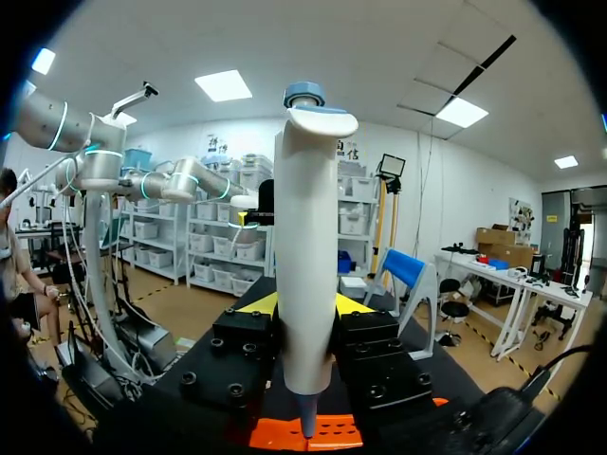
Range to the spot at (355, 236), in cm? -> Its depth is about 213.6 cm.
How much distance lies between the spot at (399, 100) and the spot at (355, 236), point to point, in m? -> About 1.776 m.
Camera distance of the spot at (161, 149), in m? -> Maybe 2.897 m.
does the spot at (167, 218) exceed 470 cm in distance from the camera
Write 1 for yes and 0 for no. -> 0
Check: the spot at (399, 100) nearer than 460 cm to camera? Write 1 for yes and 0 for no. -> 1
